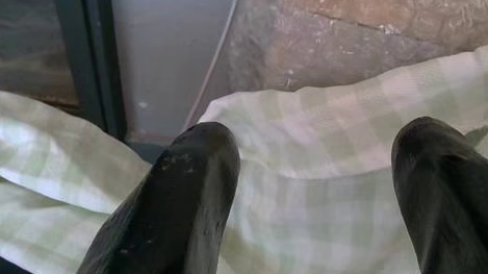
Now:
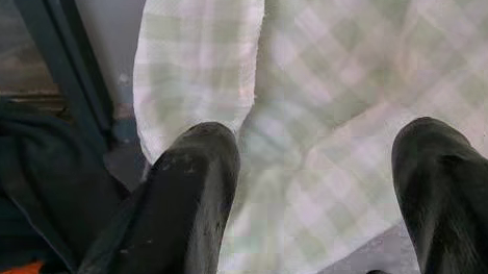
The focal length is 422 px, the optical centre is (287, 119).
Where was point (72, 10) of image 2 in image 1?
[109, 33]
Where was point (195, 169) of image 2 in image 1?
on the gripper
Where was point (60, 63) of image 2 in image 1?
[86, 80]
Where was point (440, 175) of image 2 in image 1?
on the gripper
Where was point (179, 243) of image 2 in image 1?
on the gripper
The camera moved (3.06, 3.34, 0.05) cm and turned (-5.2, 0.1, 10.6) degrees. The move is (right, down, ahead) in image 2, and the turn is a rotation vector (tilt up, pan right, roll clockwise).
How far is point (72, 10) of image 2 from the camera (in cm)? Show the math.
In image 1: (109, 33)
Lens distortion: small
With the camera's turn undone = (109, 33) rotated by (5.2, -0.1, -10.6) degrees = (88, 28)
Parallax in y = 28 - 10 = 18 px
Pixels from centre = 28 - 119 = -91 px
Depth = (focal length · move down - pixels from centre · move ahead) / parallax = (422 · 3.34 - (-91) · 0.05) / 18 = (1409.48 - (-4.55)) / 18 = 1414.03 / 18 = 78.6 cm
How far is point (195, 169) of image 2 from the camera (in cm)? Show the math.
In image 1: it moves with the camera, so can't triangulate
Depth ≈ 7.6 cm
